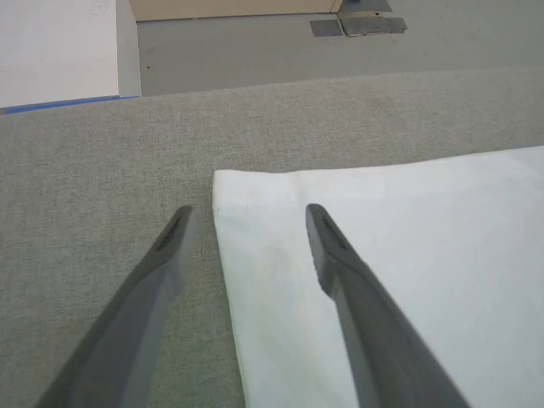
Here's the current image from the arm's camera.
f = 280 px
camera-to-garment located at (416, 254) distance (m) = 0.16
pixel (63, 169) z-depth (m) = 0.14
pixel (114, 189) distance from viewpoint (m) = 0.15
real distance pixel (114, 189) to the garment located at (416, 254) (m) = 0.17
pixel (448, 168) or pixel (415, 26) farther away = pixel (415, 26)
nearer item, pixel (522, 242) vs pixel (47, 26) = pixel (522, 242)
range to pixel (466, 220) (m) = 0.18
